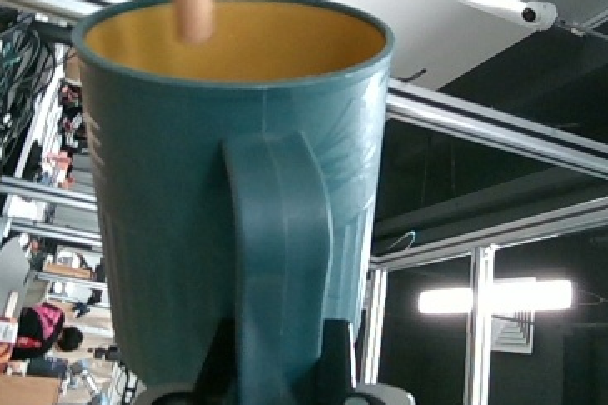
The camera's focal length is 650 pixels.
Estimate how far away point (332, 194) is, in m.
0.143
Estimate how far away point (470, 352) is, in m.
1.514
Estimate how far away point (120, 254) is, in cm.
16.2
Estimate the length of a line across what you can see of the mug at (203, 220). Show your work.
Real size ≈ 6.8 cm
Edges: (99, 209), (369, 239)
Size in pixels = √((369 − 99)² + (239 − 209)²) = 272 px
